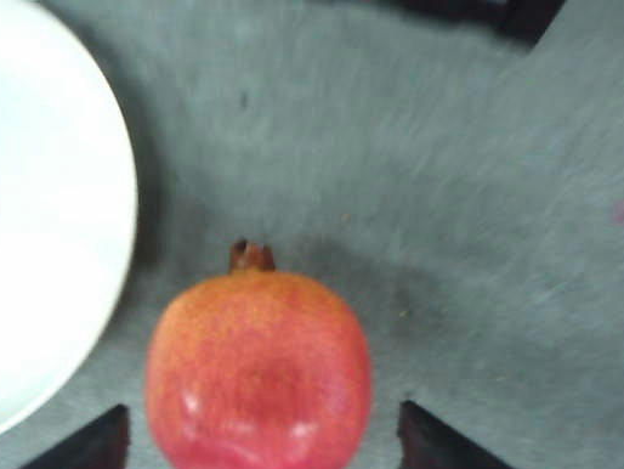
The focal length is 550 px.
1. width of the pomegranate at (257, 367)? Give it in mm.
In reality, the pomegranate at (257, 367) is 72 mm wide.
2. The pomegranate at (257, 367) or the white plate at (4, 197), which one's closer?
Between the pomegranate at (257, 367) and the white plate at (4, 197), the nearer to the camera turns out to be the pomegranate.
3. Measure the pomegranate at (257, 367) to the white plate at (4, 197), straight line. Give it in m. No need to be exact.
Measured point to point, the pomegranate at (257, 367) and the white plate at (4, 197) are 0.16 m apart.
